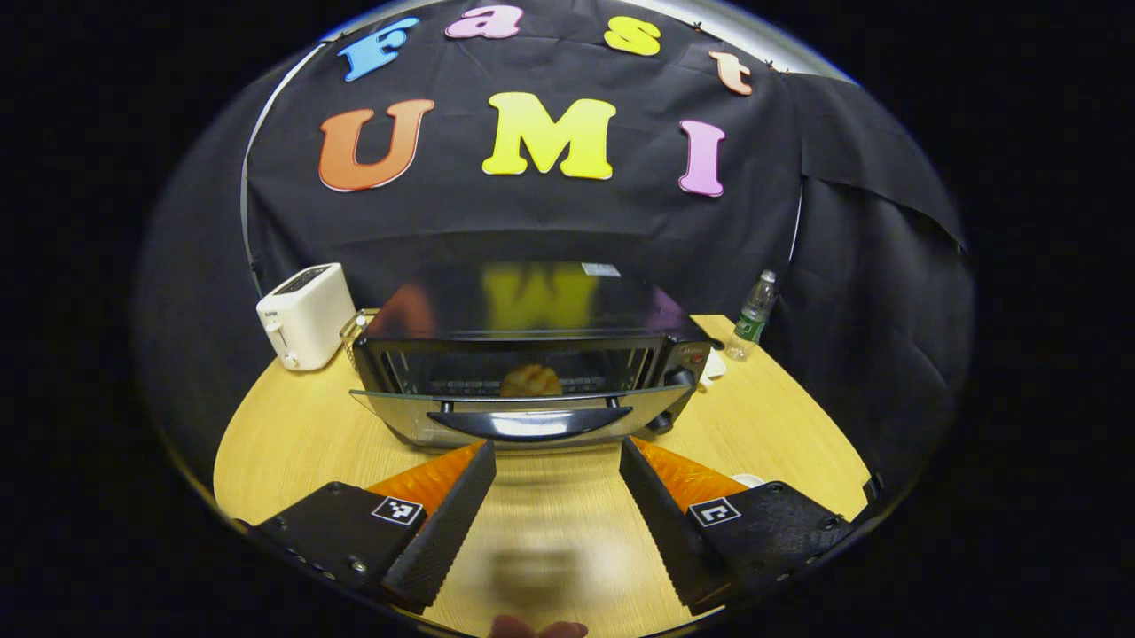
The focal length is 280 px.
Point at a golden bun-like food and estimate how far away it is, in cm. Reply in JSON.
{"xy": [530, 380], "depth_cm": 29.9}
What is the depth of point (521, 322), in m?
0.22
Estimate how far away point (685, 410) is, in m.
0.37
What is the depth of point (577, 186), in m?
0.60
